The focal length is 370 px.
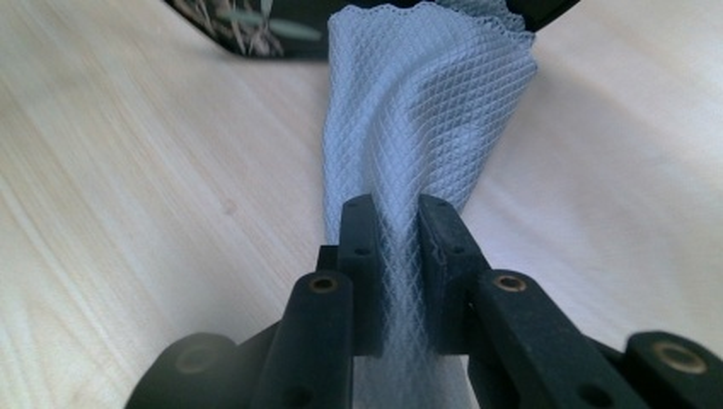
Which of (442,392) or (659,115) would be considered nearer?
(442,392)

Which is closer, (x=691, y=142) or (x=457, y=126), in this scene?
(x=457, y=126)

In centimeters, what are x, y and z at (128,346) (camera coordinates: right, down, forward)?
(-8.2, 5.1, 13.1)

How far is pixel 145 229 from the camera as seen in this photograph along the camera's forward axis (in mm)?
144

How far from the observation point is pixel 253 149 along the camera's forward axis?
0.494ft

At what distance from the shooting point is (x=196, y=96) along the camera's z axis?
0.16m

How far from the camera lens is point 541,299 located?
0.06 metres

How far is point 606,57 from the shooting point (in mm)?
151

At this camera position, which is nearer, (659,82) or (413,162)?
(413,162)

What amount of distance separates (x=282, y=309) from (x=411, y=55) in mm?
94

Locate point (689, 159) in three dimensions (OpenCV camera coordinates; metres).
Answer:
(0.121, -0.016, 0.135)

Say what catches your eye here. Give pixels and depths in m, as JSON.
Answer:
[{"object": "cloth", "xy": [427, 109], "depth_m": 0.099}]

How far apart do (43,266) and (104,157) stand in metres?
0.05

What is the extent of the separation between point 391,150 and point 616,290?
94mm

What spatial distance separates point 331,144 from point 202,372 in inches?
3.02

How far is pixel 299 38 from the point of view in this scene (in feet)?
0.49

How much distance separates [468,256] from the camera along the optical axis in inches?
2.81

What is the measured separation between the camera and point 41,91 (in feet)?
0.55
